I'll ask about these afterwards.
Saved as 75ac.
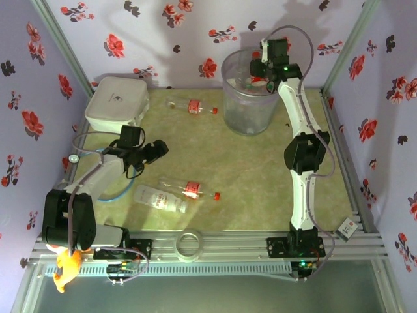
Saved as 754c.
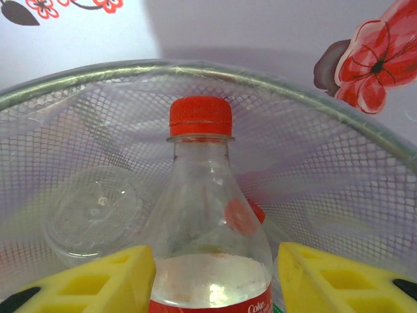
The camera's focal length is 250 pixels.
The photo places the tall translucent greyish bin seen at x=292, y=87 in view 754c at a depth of 4 inches.
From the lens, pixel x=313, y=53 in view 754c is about 8 inches away.
